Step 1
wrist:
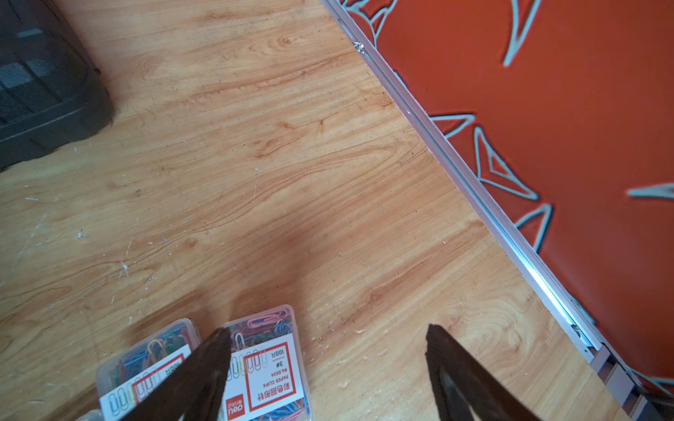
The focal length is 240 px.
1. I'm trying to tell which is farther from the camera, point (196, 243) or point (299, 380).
point (196, 243)
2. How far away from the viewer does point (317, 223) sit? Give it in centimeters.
22.1
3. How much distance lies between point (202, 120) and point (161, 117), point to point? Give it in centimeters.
3.7
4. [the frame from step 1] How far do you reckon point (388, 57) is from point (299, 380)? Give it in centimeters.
42.6
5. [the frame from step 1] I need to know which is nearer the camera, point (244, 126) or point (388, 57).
point (244, 126)
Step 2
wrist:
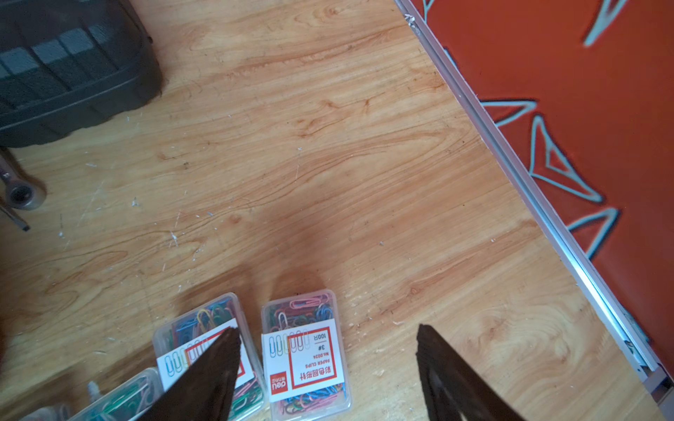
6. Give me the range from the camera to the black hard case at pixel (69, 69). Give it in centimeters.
15.9
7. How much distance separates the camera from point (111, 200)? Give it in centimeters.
19.0
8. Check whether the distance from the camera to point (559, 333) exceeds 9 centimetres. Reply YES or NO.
YES
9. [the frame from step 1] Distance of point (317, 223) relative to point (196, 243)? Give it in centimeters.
10.3
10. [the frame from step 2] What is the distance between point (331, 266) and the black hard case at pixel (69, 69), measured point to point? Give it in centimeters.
22.6
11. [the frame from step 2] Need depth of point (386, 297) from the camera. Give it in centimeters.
19.4
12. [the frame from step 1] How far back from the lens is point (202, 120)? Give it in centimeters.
23.9
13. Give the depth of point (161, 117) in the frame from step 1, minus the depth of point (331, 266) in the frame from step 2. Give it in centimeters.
3.6
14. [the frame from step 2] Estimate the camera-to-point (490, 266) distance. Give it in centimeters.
21.4
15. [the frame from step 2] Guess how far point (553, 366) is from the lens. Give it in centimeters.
19.5
